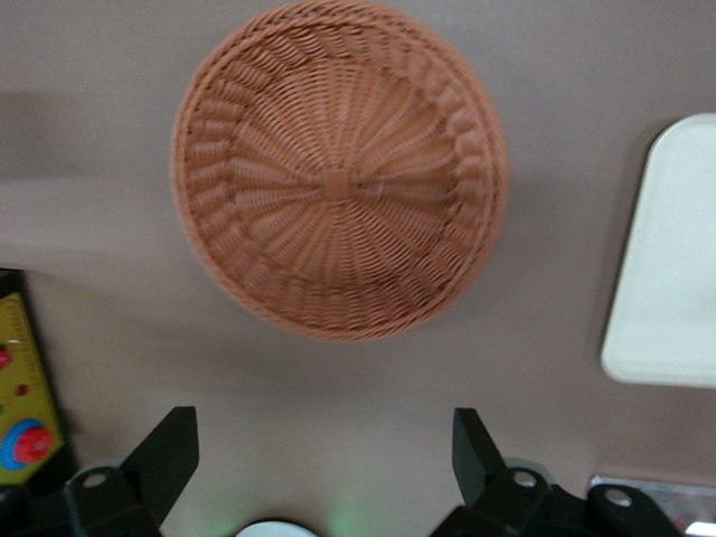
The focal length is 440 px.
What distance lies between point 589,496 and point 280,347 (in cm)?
43.5

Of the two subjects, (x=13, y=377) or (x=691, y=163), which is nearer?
(x=691, y=163)

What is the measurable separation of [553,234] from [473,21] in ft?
0.669

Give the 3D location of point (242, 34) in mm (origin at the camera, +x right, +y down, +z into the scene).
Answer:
(-92, -186, 334)

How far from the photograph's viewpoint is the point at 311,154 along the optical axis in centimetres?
40.6

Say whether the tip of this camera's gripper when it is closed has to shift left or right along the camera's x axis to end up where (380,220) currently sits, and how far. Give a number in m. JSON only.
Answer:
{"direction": "right", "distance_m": 0.031}

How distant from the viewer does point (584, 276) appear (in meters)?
0.430

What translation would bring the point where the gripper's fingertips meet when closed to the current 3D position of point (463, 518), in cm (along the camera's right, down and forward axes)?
(3.2, -0.5, -8.0)

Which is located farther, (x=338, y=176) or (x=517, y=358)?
(x=517, y=358)

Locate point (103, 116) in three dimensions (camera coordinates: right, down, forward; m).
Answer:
(-0.256, -0.156, 0.428)

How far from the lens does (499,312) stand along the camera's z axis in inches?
17.95

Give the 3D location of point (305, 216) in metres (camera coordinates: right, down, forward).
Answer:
(-0.055, -0.057, 0.430)

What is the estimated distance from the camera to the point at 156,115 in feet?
1.383

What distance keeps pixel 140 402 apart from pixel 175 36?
1.431 ft

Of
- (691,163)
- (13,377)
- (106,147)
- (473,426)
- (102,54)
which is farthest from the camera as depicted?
(13,377)

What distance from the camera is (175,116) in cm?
42.0

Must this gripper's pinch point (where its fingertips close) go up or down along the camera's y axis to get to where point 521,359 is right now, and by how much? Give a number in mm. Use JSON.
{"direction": "down", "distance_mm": 41}

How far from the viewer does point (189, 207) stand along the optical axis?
397 mm

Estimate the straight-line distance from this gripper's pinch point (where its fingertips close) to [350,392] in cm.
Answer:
36.5

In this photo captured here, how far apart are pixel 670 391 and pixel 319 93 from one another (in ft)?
1.566

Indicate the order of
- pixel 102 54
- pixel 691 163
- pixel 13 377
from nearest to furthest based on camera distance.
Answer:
pixel 691 163
pixel 102 54
pixel 13 377

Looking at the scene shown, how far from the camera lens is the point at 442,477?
0.550 metres

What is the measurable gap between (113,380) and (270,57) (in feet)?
1.458

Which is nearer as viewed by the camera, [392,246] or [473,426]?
[473,426]

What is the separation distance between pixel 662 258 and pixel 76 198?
0.603 metres

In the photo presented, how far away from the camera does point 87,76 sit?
41.5 centimetres

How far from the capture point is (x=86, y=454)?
2.004 feet
